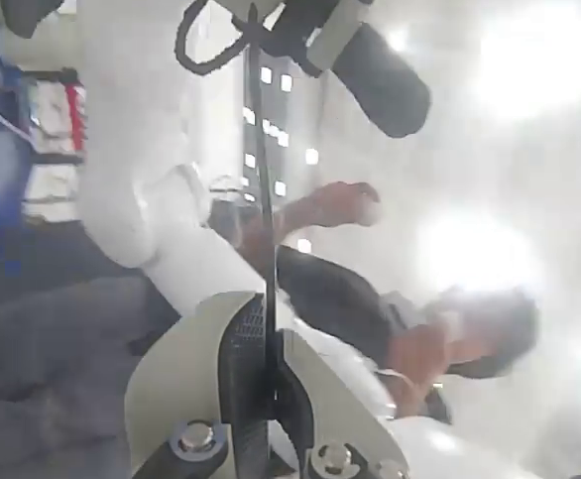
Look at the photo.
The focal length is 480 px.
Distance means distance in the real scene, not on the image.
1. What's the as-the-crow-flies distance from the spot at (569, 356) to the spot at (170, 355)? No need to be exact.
532 centimetres
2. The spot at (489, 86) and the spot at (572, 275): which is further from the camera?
the spot at (489, 86)
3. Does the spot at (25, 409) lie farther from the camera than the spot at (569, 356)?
no
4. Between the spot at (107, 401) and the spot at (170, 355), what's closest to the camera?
the spot at (170, 355)
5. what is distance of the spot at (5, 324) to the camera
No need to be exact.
74 centimetres
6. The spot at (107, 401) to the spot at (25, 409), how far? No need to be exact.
12 centimetres
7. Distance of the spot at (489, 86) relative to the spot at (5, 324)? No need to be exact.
543 centimetres
